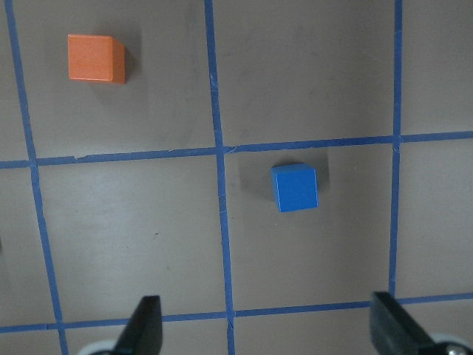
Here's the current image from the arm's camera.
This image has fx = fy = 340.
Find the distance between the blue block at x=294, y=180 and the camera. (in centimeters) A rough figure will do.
41 cm.
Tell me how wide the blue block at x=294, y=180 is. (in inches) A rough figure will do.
I'd say 2 in.
